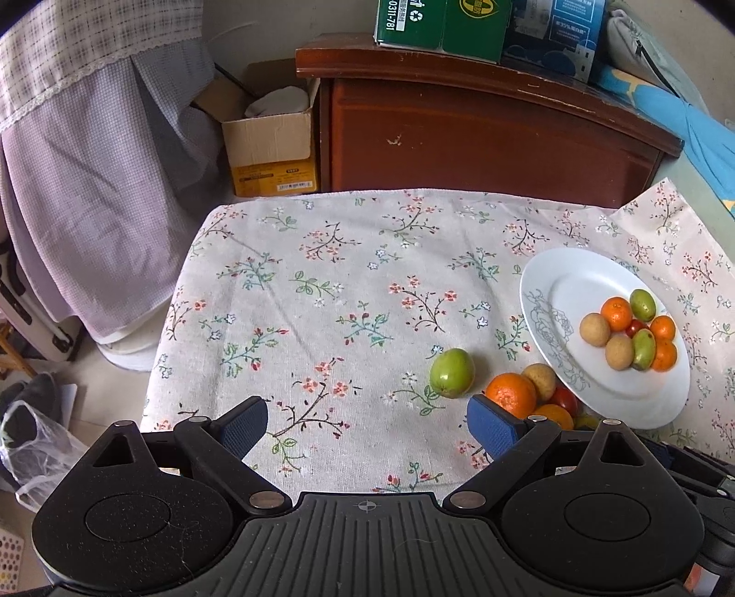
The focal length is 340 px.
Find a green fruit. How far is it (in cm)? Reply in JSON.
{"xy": [451, 372], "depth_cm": 20.8}
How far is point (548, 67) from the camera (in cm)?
39.9
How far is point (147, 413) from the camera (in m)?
0.196
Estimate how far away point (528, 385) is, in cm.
19.8
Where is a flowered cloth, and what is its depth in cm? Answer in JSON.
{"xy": [322, 276], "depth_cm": 28.9}
